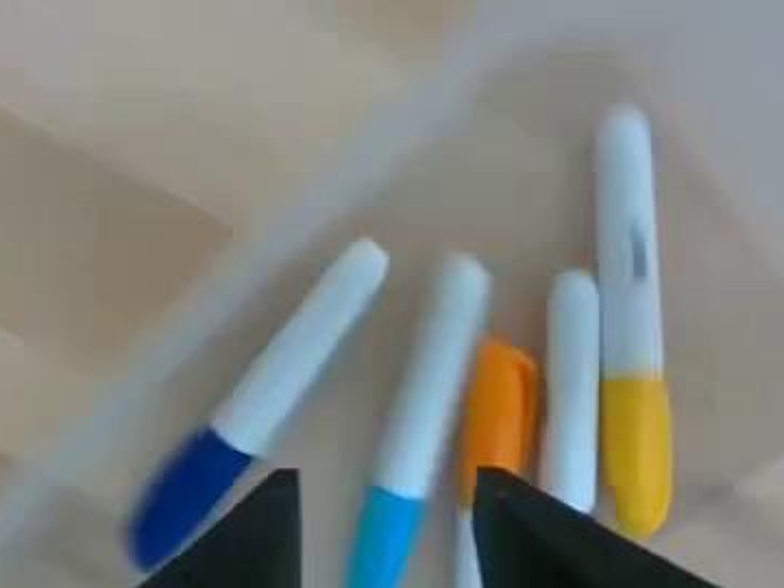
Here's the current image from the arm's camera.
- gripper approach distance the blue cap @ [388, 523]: 4.2 centimeters
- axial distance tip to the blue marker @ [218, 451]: 4.3 centimeters
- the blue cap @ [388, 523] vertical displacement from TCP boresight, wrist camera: 2.8 centimeters down
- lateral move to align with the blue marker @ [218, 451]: 3.5 centimeters to the left
